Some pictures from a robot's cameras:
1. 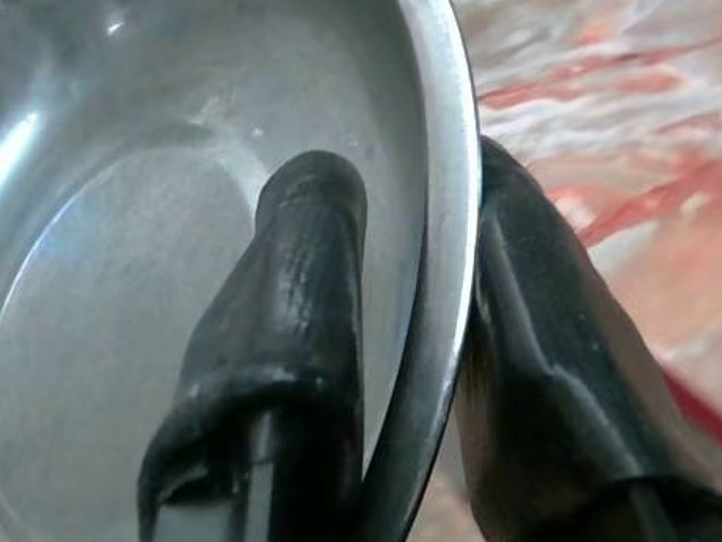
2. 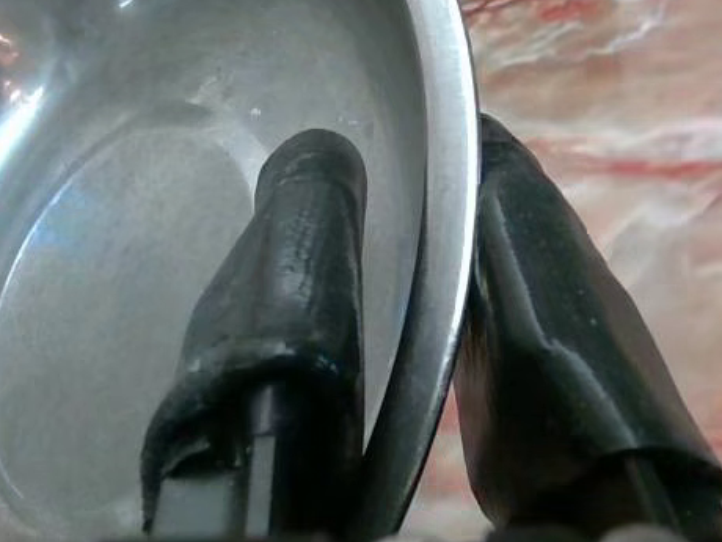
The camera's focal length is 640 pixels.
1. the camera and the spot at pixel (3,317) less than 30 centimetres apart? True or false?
True
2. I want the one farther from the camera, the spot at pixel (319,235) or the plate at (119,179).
The plate at (119,179)
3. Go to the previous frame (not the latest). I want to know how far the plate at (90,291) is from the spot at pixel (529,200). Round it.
12 centimetres
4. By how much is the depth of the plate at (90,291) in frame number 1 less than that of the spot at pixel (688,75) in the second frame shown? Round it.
19 centimetres
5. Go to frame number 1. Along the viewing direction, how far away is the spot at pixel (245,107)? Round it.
15 centimetres
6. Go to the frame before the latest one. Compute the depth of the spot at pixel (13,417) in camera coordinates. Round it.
16 centimetres
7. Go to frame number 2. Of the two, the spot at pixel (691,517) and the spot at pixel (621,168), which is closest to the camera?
The spot at pixel (691,517)
